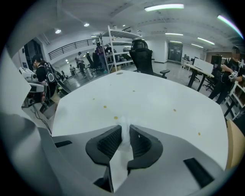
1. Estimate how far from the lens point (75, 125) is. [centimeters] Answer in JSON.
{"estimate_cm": 14.0}
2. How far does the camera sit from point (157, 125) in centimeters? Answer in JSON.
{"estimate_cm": 11.8}
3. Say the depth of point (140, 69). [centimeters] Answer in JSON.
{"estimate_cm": 91.3}
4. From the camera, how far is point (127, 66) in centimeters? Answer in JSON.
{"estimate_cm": 346.8}
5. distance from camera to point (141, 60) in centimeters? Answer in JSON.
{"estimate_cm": 76.1}
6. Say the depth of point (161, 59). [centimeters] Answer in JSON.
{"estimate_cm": 447.0}
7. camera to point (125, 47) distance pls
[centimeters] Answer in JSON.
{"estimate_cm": 225.2}
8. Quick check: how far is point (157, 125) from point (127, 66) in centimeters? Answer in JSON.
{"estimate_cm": 392.8}
